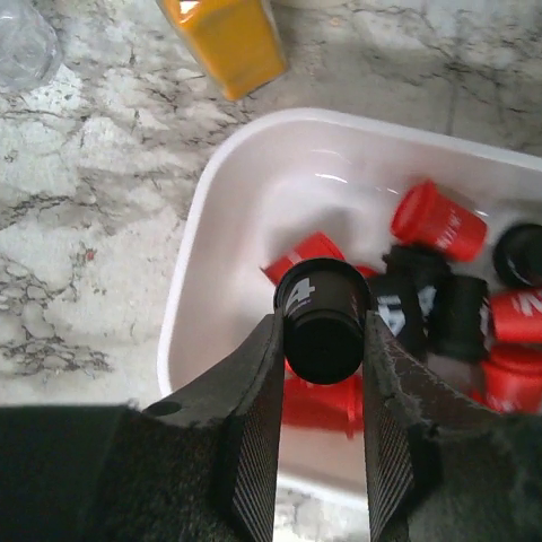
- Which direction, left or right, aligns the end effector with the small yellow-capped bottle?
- left
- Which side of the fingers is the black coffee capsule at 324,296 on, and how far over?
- 4 mm to the right
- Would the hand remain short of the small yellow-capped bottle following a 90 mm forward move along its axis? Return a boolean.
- true
